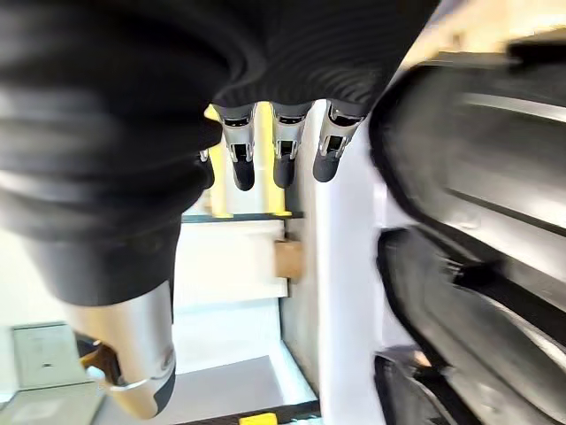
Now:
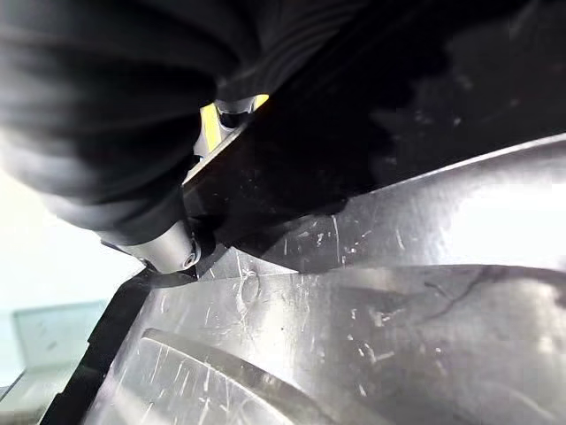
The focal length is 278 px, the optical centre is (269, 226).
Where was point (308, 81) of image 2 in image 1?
moved
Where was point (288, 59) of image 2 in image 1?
moved
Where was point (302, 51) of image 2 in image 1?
moved
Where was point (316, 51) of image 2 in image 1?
moved
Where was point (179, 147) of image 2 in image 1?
on the gripper
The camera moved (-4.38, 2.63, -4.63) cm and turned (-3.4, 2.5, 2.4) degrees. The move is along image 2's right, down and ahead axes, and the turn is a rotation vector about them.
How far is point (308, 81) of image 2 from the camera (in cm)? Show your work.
Match in image 1: it moved, so can't triangulate
Depth: about 6.9 cm
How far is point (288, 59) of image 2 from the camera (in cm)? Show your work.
Match in image 1: it moved, so can't triangulate
Depth: about 6.6 cm
